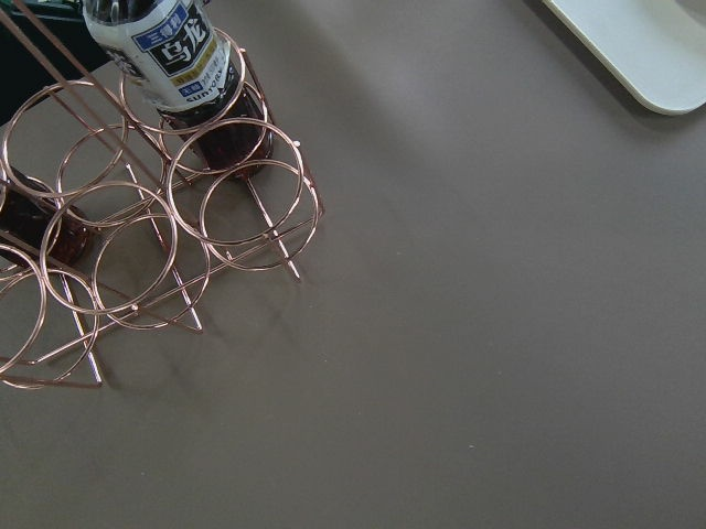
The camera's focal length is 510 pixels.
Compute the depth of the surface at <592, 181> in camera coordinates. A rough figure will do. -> About 43 centimeters
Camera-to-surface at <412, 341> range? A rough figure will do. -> About 40 centimeters
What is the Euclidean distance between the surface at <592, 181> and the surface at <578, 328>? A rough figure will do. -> About 13 centimeters
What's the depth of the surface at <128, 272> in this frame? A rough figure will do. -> About 43 centimeters
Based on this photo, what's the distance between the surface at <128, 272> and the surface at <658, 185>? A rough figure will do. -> About 44 centimeters
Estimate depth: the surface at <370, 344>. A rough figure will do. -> About 40 centimeters
